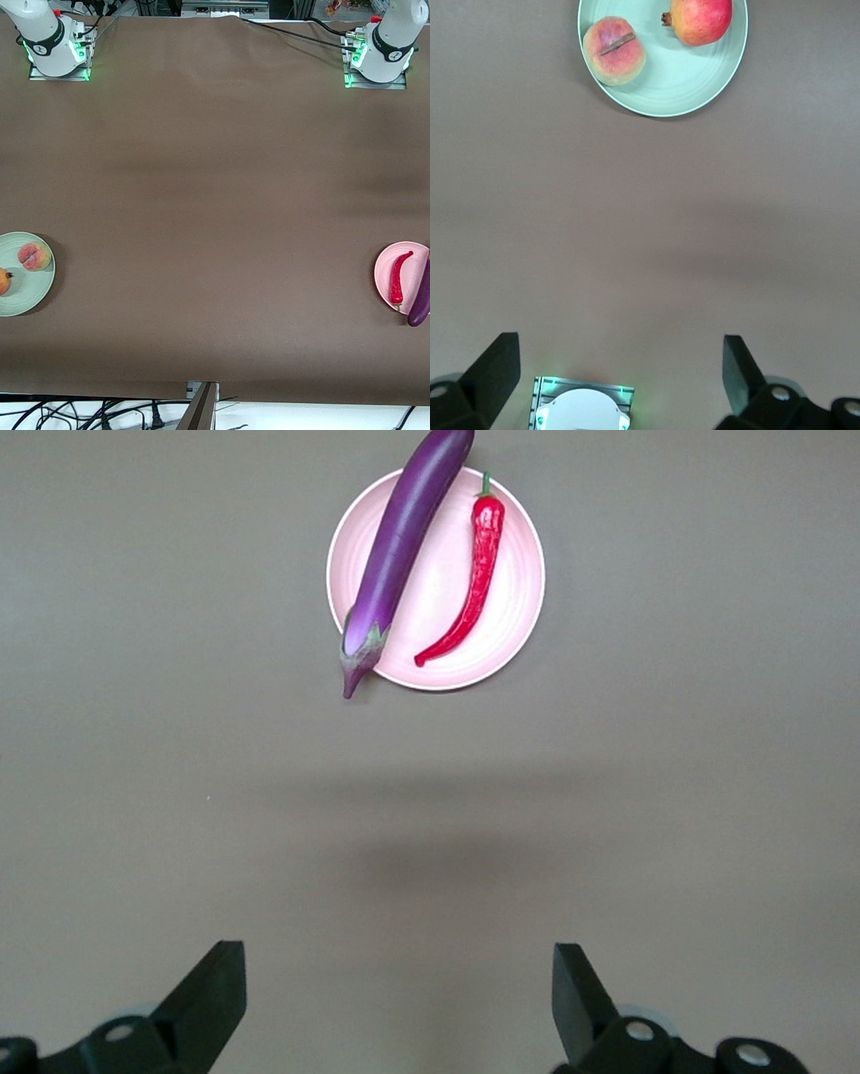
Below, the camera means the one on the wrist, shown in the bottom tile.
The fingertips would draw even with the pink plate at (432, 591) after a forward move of 33.8 cm.
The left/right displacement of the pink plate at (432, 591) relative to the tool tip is 0.9 cm right.
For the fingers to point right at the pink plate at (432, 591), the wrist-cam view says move up.
